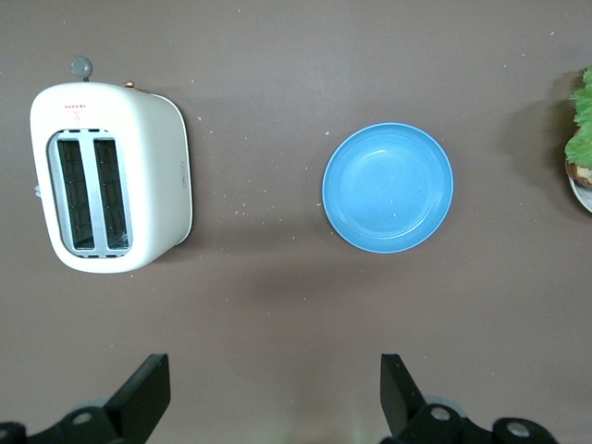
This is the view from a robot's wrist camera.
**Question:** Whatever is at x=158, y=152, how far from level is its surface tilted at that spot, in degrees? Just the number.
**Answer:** 87

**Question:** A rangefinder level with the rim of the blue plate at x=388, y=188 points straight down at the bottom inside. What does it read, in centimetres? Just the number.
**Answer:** 1.3

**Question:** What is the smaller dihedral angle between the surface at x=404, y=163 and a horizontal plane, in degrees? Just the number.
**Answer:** 3

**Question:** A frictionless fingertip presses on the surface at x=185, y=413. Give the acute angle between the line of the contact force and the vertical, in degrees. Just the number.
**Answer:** 0

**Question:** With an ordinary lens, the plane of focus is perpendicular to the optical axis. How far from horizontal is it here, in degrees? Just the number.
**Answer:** 12

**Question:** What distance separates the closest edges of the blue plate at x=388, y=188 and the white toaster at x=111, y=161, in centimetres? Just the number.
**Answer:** 20.1

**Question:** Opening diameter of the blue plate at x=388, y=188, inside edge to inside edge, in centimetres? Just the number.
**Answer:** 18.6

